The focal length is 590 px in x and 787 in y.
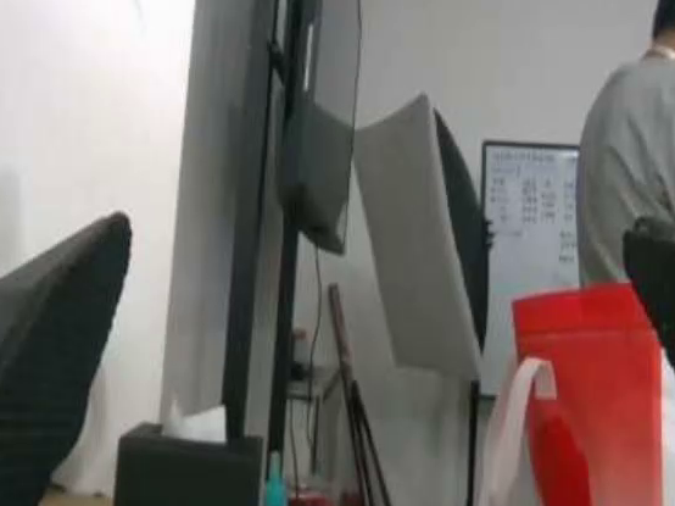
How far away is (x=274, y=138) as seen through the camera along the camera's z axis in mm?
1279

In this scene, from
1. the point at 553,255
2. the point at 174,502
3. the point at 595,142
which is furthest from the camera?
the point at 553,255

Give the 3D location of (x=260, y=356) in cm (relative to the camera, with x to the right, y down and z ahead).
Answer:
(-19.6, 19.8, 149.0)

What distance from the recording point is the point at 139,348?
38.27 inches

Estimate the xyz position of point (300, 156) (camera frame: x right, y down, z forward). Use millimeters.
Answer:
(-57, -109, 903)

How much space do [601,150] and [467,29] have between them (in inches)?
85.86

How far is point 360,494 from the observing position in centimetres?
310.1

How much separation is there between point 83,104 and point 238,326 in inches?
15.73

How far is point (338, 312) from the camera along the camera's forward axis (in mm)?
2934

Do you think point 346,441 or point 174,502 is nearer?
point 174,502

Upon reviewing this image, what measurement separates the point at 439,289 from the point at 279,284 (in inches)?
22.28

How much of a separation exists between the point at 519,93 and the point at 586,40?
399 millimetres

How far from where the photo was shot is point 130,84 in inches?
39.38

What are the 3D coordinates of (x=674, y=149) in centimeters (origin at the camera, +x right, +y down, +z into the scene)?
(62.4, -14.3, 109.6)

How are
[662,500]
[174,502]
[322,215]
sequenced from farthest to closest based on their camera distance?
[322,215], [174,502], [662,500]

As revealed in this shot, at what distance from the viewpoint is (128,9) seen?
100.9 cm

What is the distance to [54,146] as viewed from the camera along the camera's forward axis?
3.293 ft

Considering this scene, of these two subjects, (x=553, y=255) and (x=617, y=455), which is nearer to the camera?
(x=617, y=455)

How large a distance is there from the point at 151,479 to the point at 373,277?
96.49 inches

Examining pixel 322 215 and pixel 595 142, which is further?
pixel 595 142

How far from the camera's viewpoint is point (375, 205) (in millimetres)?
2110

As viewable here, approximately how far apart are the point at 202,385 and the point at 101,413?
8.30 inches

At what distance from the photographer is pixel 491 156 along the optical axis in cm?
279.0
